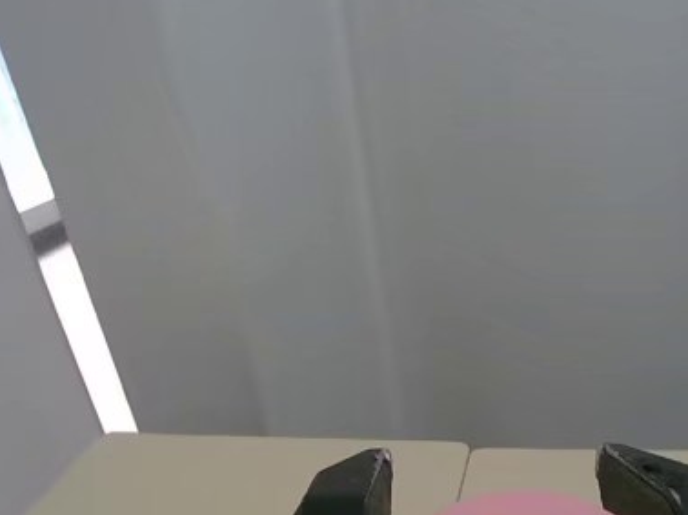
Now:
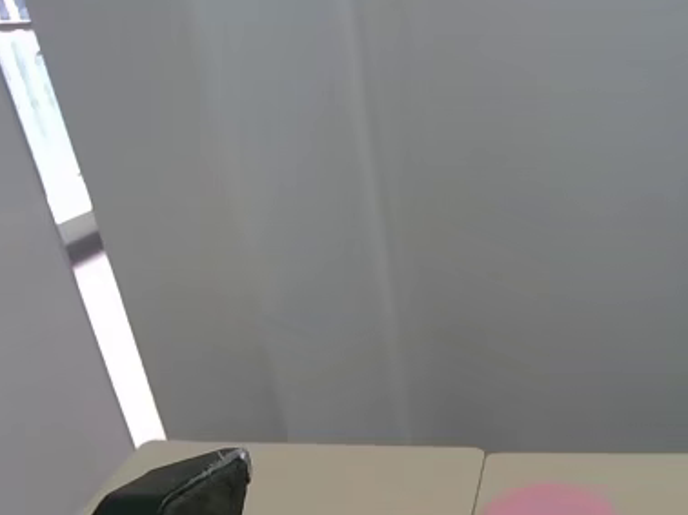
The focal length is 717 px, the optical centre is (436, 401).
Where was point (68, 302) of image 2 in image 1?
[32, 294]
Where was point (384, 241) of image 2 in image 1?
[365, 225]
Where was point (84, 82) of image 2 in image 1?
[41, 59]
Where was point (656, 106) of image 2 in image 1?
[650, 76]
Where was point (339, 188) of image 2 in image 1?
[315, 169]
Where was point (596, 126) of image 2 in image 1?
[586, 99]
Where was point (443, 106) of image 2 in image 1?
[423, 80]
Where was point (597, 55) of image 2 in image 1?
[587, 22]
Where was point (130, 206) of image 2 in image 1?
[94, 191]
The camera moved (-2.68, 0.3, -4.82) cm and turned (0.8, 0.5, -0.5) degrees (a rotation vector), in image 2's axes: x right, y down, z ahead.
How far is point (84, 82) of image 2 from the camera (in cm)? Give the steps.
Same point in image 1: (41, 59)
Lens distortion: too large to triangulate
Depth by eye: about 80.6 cm
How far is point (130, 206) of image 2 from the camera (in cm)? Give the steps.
Same point in image 1: (94, 191)
Lens distortion: small
Without the rotation = (94, 191) rotated by (-0.8, -0.5, 0.5) degrees = (89, 198)
Shift in x = 89 - 130 = -41 px
Pixels from centre = 89 - 436 = -347 px
Depth = (focal length * move right - pixels from centre * move ahead) / shift = (717 * (-2.68) - (-347) * (-4.82)) / (-41) = (-1921.56 - 1672.54) / (-41) = -3594.1 / (-41) = 87.7 cm
